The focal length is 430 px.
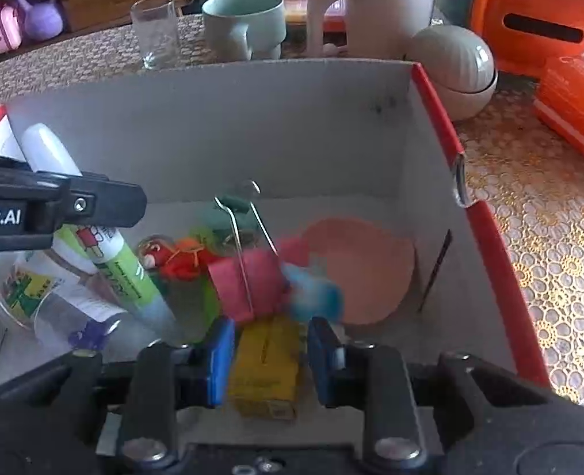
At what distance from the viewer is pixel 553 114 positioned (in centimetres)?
34.1

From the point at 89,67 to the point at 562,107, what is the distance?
544mm

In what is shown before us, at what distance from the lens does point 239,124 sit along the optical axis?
0.852 ft

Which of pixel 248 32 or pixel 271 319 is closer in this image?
pixel 271 319

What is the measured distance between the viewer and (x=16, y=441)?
5.0 centimetres

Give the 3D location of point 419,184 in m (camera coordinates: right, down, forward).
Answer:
(0.071, -0.029, 0.230)

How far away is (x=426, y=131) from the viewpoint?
0.210m

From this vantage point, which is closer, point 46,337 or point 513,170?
point 46,337

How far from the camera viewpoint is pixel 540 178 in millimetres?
314

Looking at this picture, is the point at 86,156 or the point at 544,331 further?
the point at 86,156

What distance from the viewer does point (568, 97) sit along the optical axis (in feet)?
1.039

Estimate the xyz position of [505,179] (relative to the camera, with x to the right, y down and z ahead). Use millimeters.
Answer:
(172, -45, 314)

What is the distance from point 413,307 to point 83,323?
0.177 metres

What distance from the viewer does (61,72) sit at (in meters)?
0.481

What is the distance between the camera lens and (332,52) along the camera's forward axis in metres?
0.429

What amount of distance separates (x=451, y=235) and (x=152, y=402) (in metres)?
0.144

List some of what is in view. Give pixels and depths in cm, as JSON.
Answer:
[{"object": "yellow carton", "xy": [263, 368], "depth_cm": 19.1}, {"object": "pink disc", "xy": [367, 271], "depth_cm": 23.1}, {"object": "red-edged cardboard box", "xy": [281, 120], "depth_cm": 25.9}, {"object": "white-capped green tube", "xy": [120, 271], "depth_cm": 18.5}]

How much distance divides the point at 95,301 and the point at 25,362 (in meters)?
0.080
